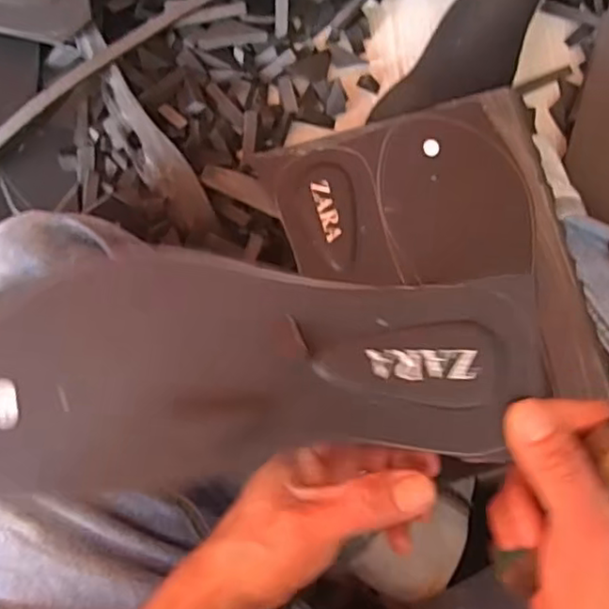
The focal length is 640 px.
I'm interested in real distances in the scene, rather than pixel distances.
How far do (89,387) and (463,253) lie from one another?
0.26 metres

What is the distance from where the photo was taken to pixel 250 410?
11.02 inches

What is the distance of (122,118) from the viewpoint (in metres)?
0.48

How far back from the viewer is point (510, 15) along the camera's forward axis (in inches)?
18.16

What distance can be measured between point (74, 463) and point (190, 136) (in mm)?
289

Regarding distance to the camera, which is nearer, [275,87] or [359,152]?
[359,152]

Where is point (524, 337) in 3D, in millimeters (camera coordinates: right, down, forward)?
(98, 14, 274)

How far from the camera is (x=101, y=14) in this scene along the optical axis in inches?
19.25

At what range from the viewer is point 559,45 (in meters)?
0.53

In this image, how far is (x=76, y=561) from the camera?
38.6cm

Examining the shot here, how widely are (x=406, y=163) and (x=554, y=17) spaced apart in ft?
0.74

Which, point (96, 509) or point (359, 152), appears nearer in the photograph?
point (96, 509)

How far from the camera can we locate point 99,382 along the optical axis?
0.28 metres

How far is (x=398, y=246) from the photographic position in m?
0.44

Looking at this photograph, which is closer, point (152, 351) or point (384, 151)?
point (152, 351)

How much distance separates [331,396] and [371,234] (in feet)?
0.63

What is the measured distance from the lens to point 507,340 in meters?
0.28

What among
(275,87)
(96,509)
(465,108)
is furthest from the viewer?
(275,87)

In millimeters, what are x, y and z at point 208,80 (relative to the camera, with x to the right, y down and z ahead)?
(-73, -177, 504)

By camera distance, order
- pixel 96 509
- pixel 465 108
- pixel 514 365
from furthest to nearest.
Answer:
1. pixel 465 108
2. pixel 96 509
3. pixel 514 365

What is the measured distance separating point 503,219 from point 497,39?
146 mm

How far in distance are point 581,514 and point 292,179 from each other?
0.30 meters

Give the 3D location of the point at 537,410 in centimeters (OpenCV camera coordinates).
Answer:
(10.0, 4.4, 26.5)
